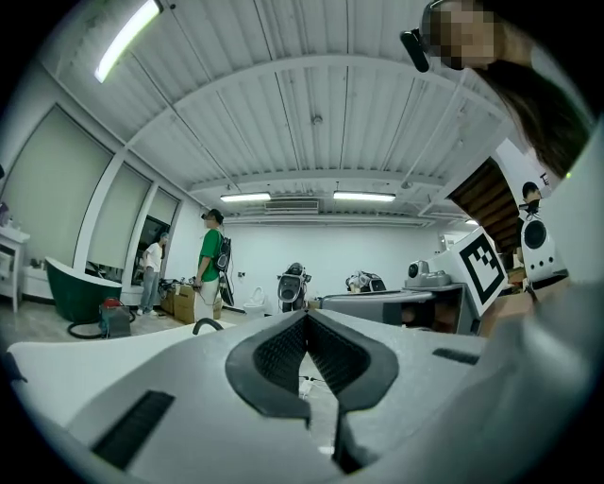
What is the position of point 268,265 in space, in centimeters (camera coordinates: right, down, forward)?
(-91.9, 65.8, 374.8)

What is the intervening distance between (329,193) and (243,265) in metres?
2.950

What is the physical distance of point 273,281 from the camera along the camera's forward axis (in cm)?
361.5

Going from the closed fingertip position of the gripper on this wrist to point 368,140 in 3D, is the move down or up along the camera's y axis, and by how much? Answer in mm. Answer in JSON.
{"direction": "up", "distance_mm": 1534}

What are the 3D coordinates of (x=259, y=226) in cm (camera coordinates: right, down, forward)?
(-128.5, -42.3, 409.2)

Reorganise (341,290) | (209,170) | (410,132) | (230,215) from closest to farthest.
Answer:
(410,132), (209,170), (341,290), (230,215)

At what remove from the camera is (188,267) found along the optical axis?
3.097m

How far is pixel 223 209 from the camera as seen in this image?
4.088 metres

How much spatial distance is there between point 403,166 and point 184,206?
4.915 meters

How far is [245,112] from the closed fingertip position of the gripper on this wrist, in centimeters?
228.5

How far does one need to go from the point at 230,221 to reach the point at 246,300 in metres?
2.297

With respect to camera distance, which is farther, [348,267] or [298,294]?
[348,267]

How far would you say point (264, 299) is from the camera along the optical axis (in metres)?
3.212

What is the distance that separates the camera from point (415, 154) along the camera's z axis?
1.761 metres

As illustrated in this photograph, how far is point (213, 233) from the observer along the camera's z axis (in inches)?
61.93

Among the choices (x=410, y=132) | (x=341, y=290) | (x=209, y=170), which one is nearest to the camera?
(x=410, y=132)

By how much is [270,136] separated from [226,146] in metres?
0.791

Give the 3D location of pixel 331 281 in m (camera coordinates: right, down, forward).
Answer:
(0.732, 1.021, 3.478)

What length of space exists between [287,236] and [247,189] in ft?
5.266

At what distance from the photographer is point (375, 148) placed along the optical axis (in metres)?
1.865

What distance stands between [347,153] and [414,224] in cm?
311.3

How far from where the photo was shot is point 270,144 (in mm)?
1950

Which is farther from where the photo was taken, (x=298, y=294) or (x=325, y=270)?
(x=325, y=270)

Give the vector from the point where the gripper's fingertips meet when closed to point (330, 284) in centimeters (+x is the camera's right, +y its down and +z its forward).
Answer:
(69.8, 103.7, 335.2)

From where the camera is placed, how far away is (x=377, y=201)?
3228 mm

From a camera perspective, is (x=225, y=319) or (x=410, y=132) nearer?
(x=410, y=132)

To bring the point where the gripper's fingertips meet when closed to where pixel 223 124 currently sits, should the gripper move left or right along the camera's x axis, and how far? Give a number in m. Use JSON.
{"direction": "left", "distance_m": 1.139}
